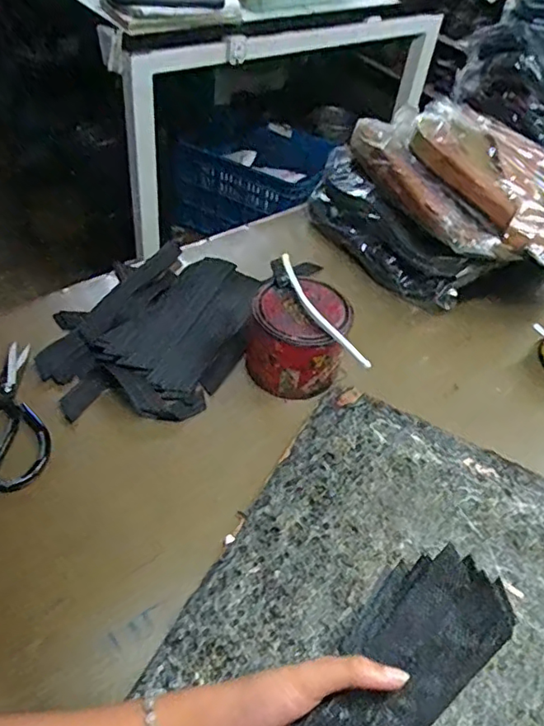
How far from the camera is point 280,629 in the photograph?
42.8 centimetres

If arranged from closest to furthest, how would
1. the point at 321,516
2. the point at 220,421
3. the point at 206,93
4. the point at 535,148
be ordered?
the point at 321,516, the point at 220,421, the point at 535,148, the point at 206,93

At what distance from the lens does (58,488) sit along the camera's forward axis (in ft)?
1.731

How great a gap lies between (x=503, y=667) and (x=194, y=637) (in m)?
0.249

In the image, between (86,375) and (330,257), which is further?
(330,257)

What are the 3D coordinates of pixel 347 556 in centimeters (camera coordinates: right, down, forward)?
(6.7, 17.3, 48.2)

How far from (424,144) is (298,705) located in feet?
2.154

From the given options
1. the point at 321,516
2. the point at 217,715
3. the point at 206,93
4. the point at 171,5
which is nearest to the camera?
the point at 217,715

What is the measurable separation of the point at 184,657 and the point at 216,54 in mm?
1345

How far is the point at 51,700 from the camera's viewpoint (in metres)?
0.383

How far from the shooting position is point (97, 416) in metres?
0.581

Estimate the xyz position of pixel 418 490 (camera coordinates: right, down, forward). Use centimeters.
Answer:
(14.3, 12.7, 54.3)

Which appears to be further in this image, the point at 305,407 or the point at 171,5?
the point at 171,5

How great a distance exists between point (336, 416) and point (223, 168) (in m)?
1.749

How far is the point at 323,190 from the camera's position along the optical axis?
0.845 m

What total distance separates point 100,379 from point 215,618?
289 millimetres

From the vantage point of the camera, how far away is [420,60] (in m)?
1.884

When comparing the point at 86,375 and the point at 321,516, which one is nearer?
the point at 321,516

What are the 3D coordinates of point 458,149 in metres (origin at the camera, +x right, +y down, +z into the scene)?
(0.228, -0.257, 0.737)

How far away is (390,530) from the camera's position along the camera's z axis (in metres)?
0.505

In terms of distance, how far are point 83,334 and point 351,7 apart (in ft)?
4.594

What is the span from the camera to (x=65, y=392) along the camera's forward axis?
23.10 inches

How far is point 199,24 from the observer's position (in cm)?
134.2
